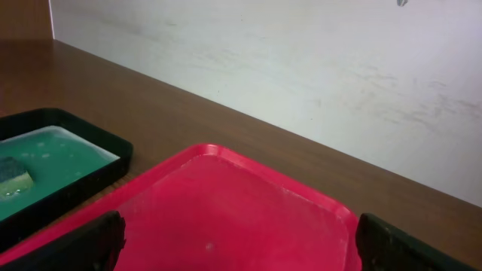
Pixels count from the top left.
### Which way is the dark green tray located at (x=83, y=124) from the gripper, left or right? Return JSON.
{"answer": "left"}

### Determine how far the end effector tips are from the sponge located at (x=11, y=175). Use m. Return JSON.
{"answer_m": 0.338}

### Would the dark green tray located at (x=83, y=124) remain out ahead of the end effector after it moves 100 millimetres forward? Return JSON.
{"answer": true}

